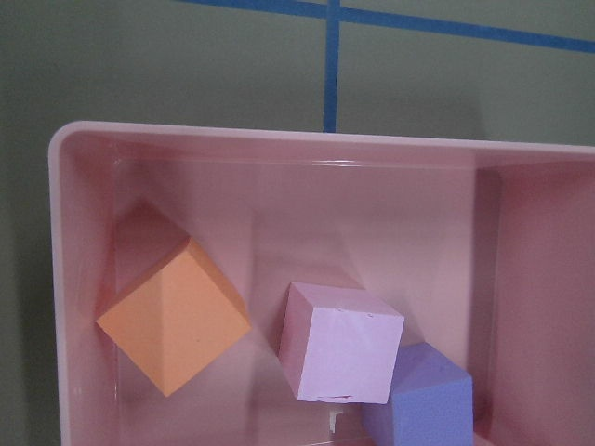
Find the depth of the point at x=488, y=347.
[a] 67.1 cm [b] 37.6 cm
[b] 37.6 cm
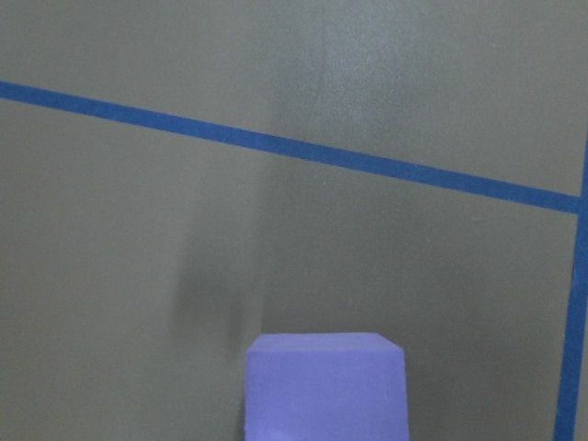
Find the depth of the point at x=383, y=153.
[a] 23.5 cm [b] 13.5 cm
[a] 23.5 cm
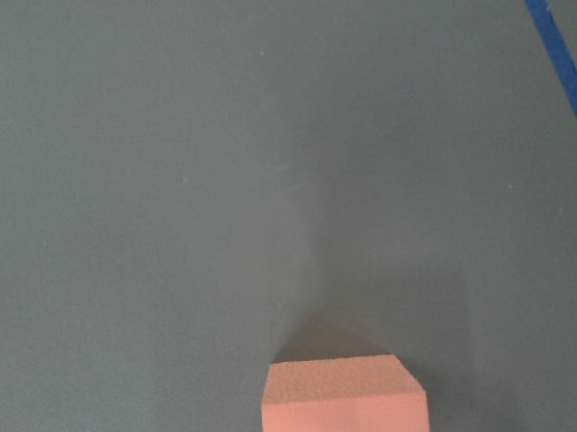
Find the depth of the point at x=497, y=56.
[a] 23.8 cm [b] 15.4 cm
[a] 23.8 cm
